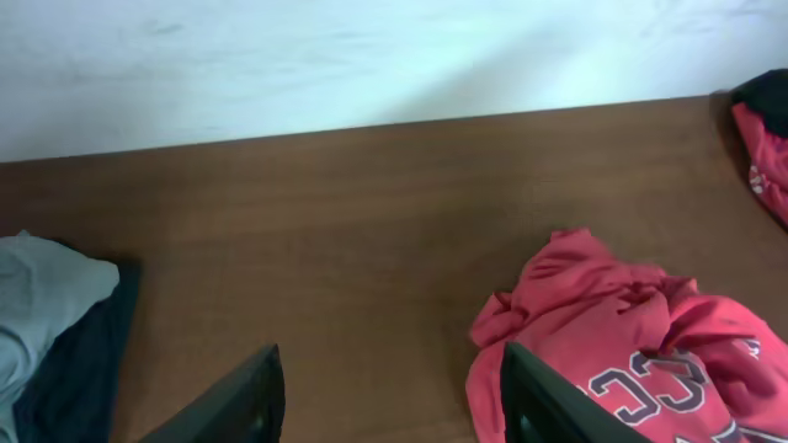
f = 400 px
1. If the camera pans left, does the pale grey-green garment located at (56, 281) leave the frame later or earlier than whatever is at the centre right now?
later
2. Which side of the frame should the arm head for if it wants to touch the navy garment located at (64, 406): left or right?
left
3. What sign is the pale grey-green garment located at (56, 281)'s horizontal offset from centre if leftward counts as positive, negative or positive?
positive
